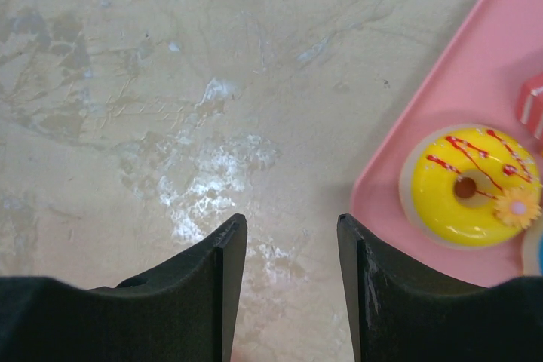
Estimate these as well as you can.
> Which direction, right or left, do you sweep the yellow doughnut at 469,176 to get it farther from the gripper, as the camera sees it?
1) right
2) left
1
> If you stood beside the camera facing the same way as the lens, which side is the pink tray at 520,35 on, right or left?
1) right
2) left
1
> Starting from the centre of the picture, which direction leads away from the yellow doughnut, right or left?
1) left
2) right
1
